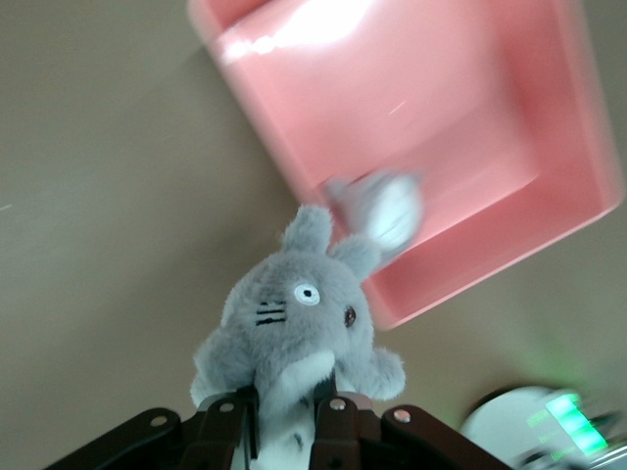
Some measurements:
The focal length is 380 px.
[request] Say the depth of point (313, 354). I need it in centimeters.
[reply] 12.9 centimeters.
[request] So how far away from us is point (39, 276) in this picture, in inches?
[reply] 16.3 inches.
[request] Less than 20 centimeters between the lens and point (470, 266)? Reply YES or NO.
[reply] NO.
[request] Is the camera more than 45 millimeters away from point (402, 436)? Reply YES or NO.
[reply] YES.
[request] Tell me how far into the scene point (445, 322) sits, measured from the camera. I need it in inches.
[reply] 19.5 inches.
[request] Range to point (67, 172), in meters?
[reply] 0.376 meters.
